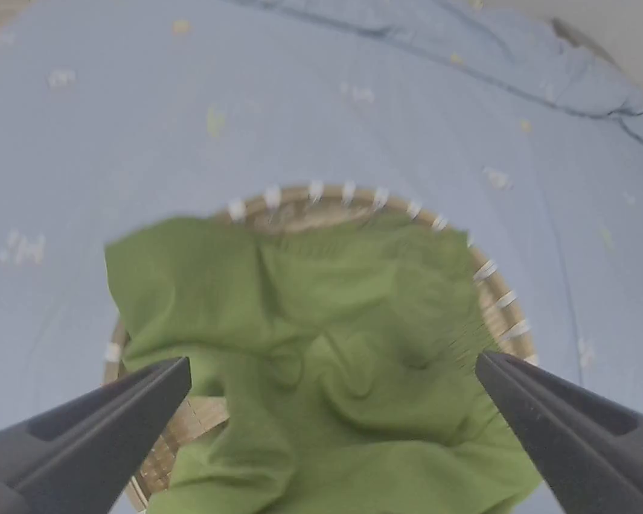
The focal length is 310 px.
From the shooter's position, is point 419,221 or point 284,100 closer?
point 419,221

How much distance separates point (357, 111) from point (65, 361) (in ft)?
1.305

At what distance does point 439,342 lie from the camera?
0.208 m

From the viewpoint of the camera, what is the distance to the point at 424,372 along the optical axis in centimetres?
20.1

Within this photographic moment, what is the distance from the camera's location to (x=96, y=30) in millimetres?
338

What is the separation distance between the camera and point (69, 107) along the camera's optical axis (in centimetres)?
28.0

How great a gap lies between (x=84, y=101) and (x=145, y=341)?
0.337 meters

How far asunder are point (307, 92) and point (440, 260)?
0.273m

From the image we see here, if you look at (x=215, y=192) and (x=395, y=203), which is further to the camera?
(x=215, y=192)

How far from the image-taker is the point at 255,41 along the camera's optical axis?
15.16 inches

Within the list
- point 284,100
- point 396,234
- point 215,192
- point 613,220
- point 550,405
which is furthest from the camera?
point 613,220

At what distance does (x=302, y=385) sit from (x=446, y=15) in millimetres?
681

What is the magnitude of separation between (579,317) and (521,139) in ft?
0.975

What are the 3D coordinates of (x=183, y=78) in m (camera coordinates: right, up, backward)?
(-0.174, 0.216, -0.327)

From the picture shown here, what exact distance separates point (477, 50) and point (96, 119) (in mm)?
659

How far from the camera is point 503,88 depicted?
0.499 metres

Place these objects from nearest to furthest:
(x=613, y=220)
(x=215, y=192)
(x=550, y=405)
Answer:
(x=550, y=405) < (x=215, y=192) < (x=613, y=220)

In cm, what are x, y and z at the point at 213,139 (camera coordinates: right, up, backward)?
(-11.4, 12.1, -30.0)

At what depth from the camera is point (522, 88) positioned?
0.507 meters

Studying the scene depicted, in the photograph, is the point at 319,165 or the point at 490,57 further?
the point at 490,57

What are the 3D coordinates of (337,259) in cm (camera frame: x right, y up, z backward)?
(1.1, -0.1, -20.9)

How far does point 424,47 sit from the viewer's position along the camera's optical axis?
470 millimetres

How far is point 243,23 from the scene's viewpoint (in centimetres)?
39.9
